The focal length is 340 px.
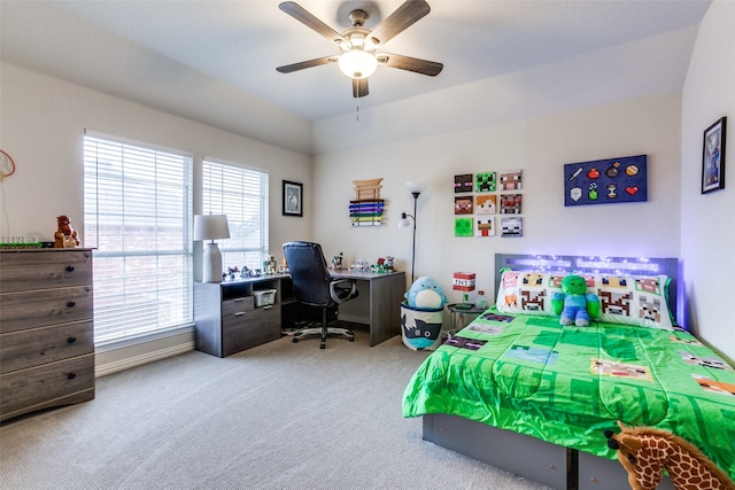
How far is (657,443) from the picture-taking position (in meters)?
1.20

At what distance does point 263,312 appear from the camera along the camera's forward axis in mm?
3752

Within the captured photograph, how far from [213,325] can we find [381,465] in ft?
7.45

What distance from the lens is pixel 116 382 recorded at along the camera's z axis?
2.78 meters

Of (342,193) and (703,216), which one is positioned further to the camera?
(342,193)

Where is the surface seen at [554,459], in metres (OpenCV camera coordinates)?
(0.89, 1.03, 1.64)

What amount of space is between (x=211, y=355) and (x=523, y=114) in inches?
157

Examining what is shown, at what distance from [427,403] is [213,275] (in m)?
2.51

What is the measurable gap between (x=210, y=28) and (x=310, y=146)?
7.83 feet

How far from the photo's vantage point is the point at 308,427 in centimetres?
217

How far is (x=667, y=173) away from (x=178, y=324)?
476 cm

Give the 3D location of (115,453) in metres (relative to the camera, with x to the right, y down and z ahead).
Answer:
(-1.40, 1.16, 1.89)

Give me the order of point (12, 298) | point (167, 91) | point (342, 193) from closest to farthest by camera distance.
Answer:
point (12, 298), point (167, 91), point (342, 193)

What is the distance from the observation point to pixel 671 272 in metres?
2.92

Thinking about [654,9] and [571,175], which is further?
[571,175]

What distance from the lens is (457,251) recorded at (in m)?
3.96

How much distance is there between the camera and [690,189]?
2.66m

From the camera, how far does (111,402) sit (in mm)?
2455

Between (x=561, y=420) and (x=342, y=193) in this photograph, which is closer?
(x=561, y=420)

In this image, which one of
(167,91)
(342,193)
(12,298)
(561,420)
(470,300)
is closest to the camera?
(561,420)

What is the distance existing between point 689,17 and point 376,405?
3.43 metres

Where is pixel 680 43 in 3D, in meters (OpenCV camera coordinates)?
(2.31, -1.49, 2.53)

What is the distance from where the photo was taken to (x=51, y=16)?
2223mm
